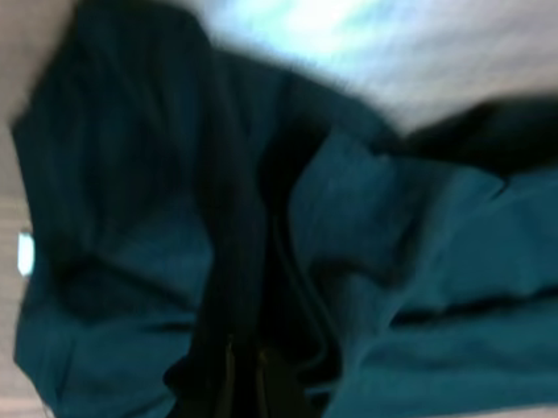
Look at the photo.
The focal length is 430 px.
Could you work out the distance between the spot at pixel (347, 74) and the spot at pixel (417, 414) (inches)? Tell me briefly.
Between the spot at pixel (347, 74) and the spot at pixel (417, 414), the distance is 11.0 inches.
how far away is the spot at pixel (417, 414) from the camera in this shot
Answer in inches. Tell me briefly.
The depth of the spot at pixel (417, 414) is 14.0 inches.
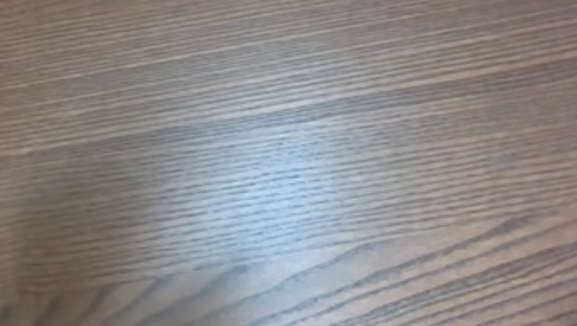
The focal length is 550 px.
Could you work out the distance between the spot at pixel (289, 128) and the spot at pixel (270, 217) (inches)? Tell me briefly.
Between the spot at pixel (289, 128) and the spot at pixel (270, 217), the distance is 2.3 inches.
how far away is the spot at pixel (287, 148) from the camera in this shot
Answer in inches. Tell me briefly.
The depth of the spot at pixel (287, 148) is 13.8 inches.
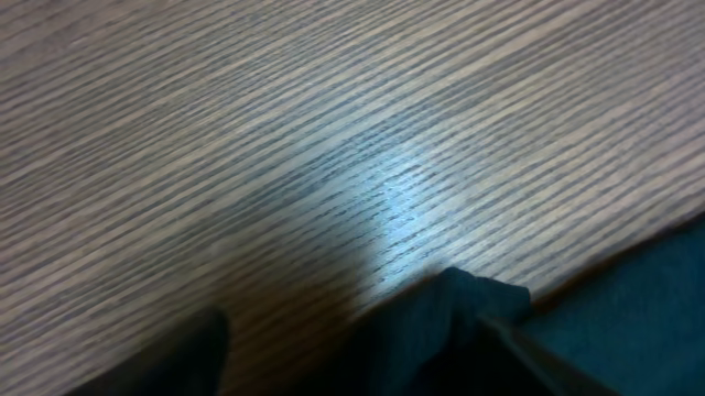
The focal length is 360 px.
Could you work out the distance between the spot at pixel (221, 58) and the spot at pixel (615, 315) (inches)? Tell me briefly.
Between the spot at pixel (221, 58) and the spot at pixel (615, 315), the distance is 6.5 inches.
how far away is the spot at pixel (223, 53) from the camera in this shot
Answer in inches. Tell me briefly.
The depth of the spot at pixel (223, 53) is 5.2 inches.
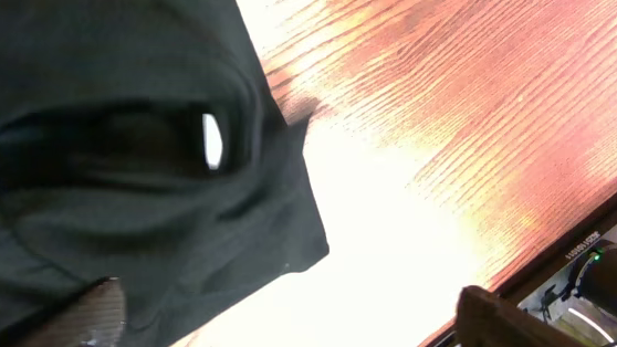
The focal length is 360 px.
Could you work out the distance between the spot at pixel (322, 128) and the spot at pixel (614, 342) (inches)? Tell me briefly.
Between the spot at pixel (322, 128) and the spot at pixel (614, 342), the distance is 13.3 inches.
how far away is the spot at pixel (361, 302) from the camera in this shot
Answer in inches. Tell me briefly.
The depth of the spot at pixel (361, 302) is 13.0 inches.
